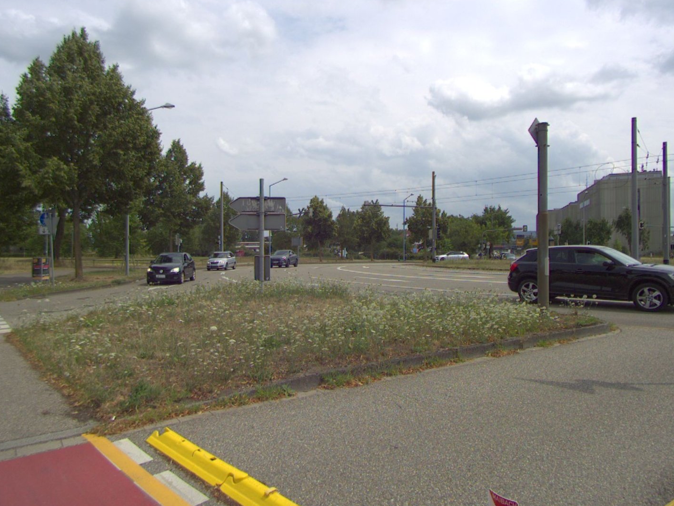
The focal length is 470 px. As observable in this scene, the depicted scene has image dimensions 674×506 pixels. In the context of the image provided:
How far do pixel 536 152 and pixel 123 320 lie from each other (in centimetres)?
847

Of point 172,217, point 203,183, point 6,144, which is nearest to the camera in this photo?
point 6,144

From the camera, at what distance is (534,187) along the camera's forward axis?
950cm

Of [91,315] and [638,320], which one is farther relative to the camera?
[638,320]

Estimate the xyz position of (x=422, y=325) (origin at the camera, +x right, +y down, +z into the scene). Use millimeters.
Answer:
(1337, 1101, 7572)

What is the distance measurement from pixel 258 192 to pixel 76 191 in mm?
13856

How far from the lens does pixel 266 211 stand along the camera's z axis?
46.8 ft

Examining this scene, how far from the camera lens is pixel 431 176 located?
47.3m

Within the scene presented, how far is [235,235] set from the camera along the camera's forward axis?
65.6 meters

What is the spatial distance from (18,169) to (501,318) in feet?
63.7

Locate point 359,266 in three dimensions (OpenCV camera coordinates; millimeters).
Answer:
(1447, 867, 32266)

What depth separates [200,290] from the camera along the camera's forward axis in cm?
1309

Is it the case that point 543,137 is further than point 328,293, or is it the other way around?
point 328,293

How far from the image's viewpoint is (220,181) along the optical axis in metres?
48.6

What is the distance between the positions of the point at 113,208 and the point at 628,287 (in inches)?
945

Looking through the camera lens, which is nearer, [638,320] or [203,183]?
[638,320]

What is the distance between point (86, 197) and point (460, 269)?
20645 mm

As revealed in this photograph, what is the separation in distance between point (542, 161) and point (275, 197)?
7625 mm

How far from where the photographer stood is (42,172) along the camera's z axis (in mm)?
18265

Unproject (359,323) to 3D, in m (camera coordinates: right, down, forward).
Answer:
(0.33, 1.01, 7.08)

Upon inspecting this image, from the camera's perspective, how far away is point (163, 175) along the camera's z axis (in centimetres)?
4109

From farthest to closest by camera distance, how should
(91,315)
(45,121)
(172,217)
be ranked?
(172,217) > (45,121) > (91,315)

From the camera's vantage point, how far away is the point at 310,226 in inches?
2627
